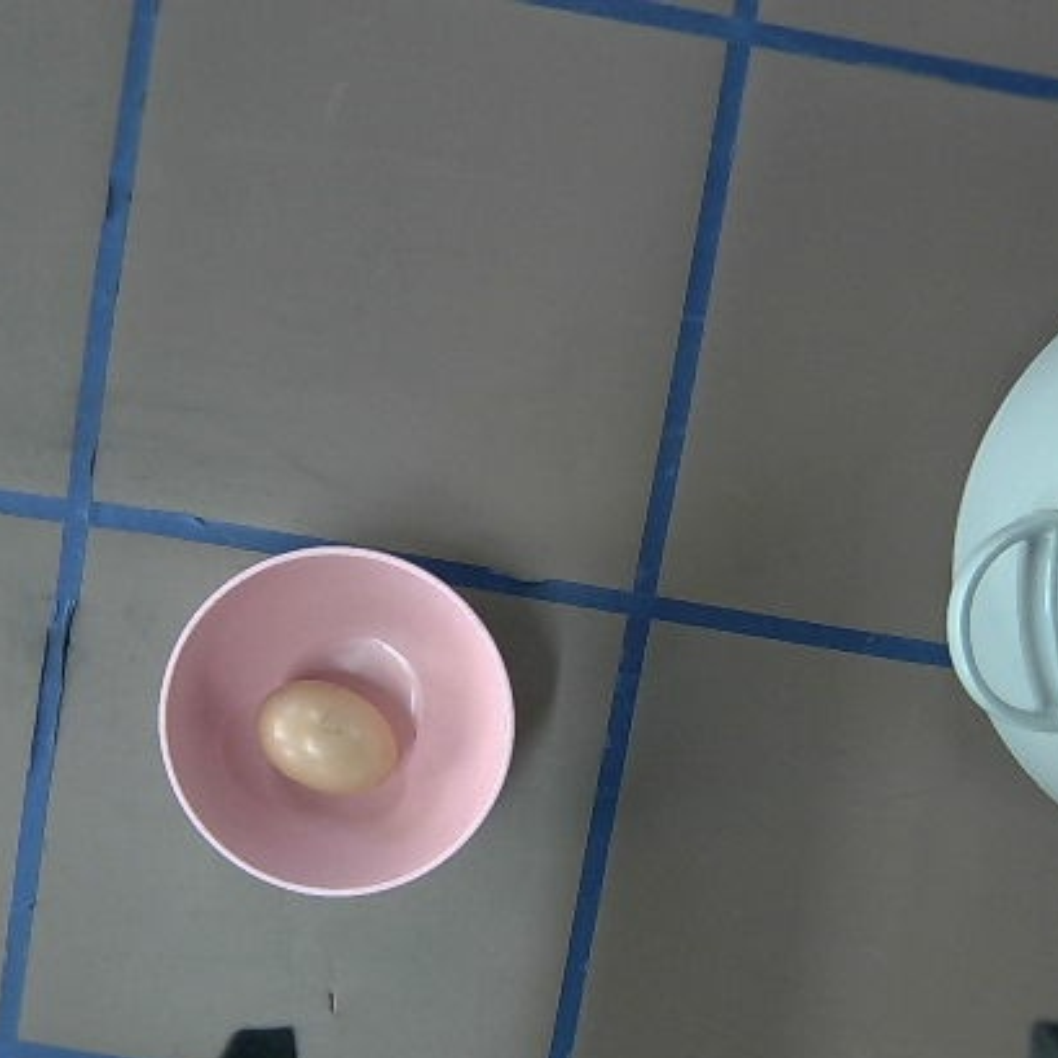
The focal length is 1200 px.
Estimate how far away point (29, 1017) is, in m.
0.52
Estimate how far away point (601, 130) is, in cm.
49.3
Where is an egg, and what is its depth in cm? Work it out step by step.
Pixel: (329, 735)
Edges: (264, 706), (391, 770)
Size in pixels = √((391 − 264)² + (770 − 706)²) = 142 px
Physical size ≈ 5.8 cm
Depth = focal length × physical size ÷ size in pixels = 1200 × 5.8 ÷ 142 = 49.0 cm
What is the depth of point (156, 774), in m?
0.52
